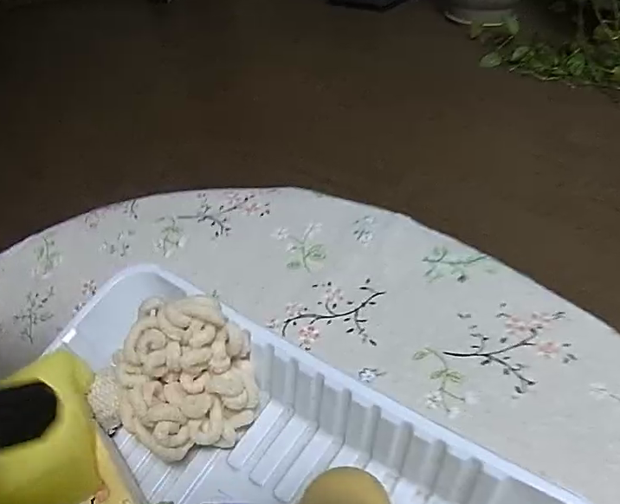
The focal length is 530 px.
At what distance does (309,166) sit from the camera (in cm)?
115.4

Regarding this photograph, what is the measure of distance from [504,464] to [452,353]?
0.076 m

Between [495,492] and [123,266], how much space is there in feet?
0.845

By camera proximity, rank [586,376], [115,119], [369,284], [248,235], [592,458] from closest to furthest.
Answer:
[592,458]
[586,376]
[369,284]
[248,235]
[115,119]

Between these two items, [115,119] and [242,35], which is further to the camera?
[242,35]

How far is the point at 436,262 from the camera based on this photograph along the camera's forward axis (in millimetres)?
285

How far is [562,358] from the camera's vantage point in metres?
0.231

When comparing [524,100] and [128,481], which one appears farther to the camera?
[524,100]

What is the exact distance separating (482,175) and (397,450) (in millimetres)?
934

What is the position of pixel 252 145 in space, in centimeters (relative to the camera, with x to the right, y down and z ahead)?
(-14.4, -25.2, 124.9)

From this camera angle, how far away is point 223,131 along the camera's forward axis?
1322 mm

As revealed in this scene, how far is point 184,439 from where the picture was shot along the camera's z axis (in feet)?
0.716

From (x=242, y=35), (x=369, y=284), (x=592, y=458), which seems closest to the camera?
(x=592, y=458)

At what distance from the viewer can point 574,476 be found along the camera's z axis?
19.0cm

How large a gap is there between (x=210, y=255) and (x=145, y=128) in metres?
1.228

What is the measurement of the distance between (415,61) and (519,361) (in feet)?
4.405

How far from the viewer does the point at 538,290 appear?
10.28 inches

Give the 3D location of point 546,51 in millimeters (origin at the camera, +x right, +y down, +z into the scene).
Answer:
(625, -603, 1339)

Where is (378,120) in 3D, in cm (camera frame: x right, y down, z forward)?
(15.0, -31.4, 123.8)

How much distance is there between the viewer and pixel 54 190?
132.4 centimetres

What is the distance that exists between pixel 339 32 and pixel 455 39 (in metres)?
0.373

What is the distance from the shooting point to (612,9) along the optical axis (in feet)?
3.953

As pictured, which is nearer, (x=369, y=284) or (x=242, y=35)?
(x=369, y=284)
